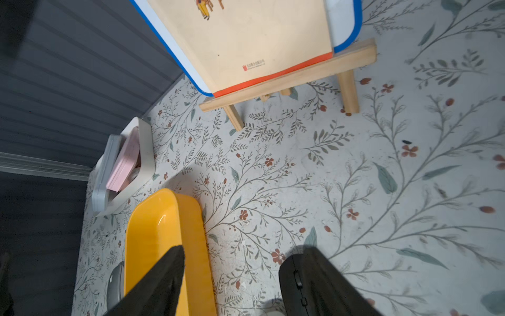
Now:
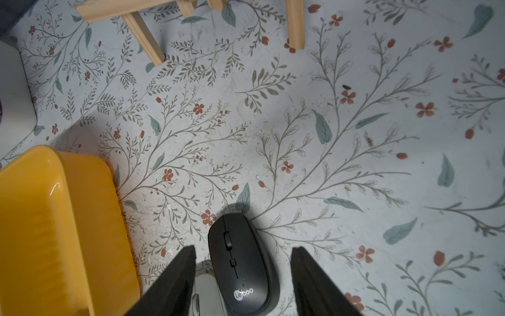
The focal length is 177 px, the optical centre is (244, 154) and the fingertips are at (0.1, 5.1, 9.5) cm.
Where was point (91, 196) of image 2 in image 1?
[190, 227]
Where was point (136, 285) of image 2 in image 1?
[214, 312]
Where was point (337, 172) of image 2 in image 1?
[409, 222]
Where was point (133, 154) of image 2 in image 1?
[217, 197]
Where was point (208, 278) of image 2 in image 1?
[279, 315]
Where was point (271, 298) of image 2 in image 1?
out of view
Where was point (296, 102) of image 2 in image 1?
[356, 156]
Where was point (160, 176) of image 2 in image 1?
[237, 215]
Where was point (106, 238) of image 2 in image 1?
[197, 263]
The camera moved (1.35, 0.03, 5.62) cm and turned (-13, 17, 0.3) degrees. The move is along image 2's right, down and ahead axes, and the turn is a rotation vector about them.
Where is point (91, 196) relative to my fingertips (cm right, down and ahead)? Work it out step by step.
Same point in image 1: (190, 227)
Lens distortion: small
Corrected for the turn = (190, 227) rotated by (13, -17, -0.3) degrees = (132, 191)
Shift in x = 132 − 91 = 41 px
Pixels from centre = 132 − 244 = -112 px
Depth = (focal length × move right − pixels from centre × move ahead) ÷ shift = (177 × 1.35 − (-112) × 5.62) ÷ 41 = (238.95 − (-629.44)) ÷ 41 = 868.39 ÷ 41 = 21.2 cm
Right of the camera ≈ -18.3 cm
Down from the camera ≈ 4.7 cm
Offset = (right, down, depth) − fingertips = (-18.3, 4.7, 21.2) − (0.1, 5.1, 9.5) = (-18.4, -0.4, 11.7) cm
Would closing now pinch that exact spot? no
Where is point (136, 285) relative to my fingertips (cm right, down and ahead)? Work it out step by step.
Same point in image 1: (214, 312)
Lens distortion: small
Corrected for the turn = (214, 312) rotated by (13, -17, -0.3) degrees = (166, 261)
Shift in x = 166 − 136 = 30 px
Pixels from centre = 166 − 244 = -78 px
Depth = (focal length × move right − pixels from centre × move ahead) ÷ shift = (177 × 1.35 − (-78) × 5.62) ÷ 30 = (238.95 − (-438.36)) ÷ 30 = 677.31 ÷ 30 = 22.6 cm
Right of the camera ≈ -13.8 cm
Down from the camera ≈ 15.6 cm
Offset = (right, down, depth) − fingertips = (-13.8, 15.6, 22.6) − (0.1, 5.1, 9.5) = (-13.9, 10.5, 13.1) cm
Would closing now pinch that exact spot? no
